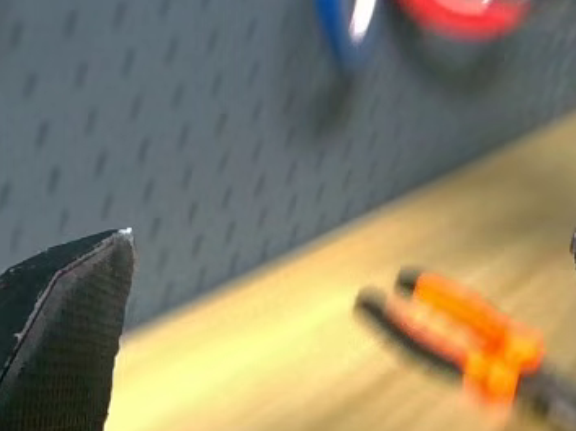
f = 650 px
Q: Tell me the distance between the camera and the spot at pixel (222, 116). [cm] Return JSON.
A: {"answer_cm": 38}
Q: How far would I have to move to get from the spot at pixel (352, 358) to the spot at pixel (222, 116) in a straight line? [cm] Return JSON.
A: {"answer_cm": 16}
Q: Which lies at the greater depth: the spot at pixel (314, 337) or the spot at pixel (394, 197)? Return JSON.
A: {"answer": "spot at pixel (394, 197)"}
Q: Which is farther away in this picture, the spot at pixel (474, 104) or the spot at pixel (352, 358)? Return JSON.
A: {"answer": "spot at pixel (474, 104)"}
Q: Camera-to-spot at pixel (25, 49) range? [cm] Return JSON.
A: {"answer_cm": 29}
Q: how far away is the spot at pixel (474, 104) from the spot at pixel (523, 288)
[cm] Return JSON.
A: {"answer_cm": 19}
